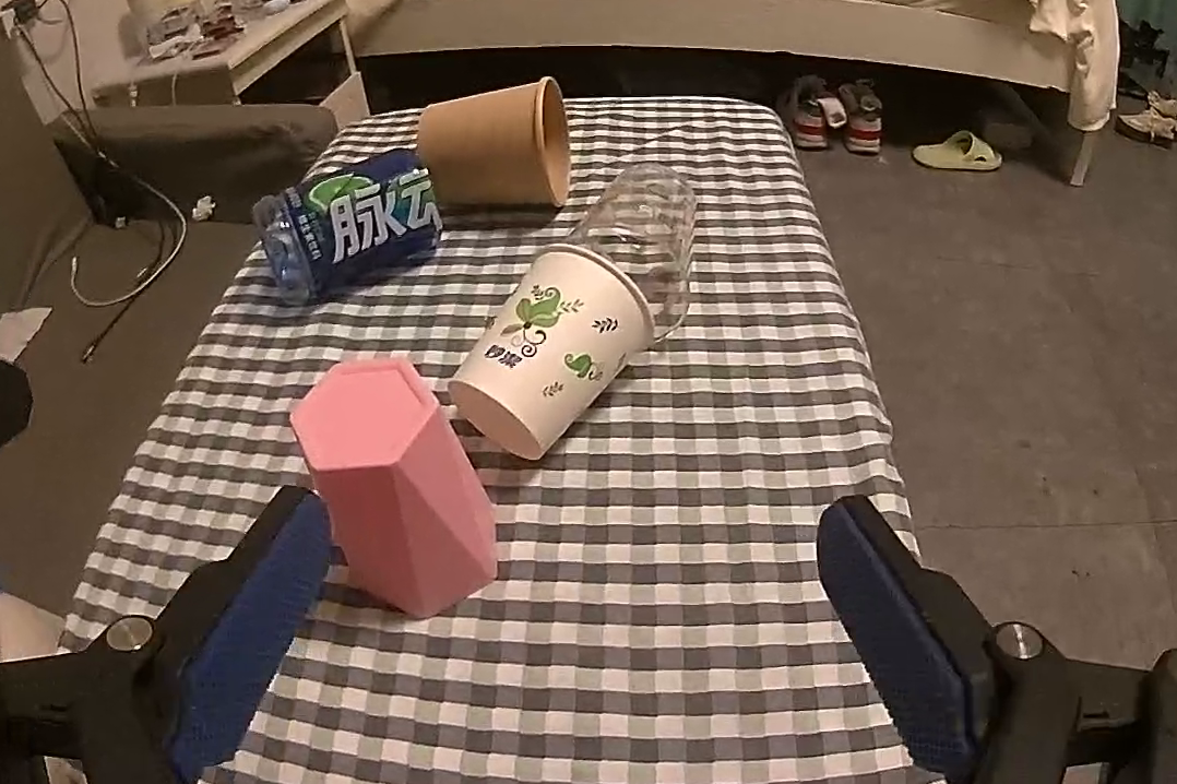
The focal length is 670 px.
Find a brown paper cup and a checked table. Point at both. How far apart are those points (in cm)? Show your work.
Brown paper cup: pixel (492, 145), depth ≈ 41.8 cm
Checked table: pixel (577, 628), depth ≈ 24.7 cm
Gap across the image ≈ 23.7 cm
Depth gap = 41.8 - 24.7 = 17.1 cm
Straight-line distance = √(gap across the image² + depth gap²) = √(23.7² + 17.1²) = 29.2 cm
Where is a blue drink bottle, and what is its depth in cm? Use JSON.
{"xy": [354, 224], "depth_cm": 38.5}
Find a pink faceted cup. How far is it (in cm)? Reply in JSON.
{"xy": [400, 489], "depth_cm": 20.8}
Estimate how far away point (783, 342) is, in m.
0.35
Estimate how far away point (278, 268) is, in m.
0.38
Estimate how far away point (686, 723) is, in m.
0.21
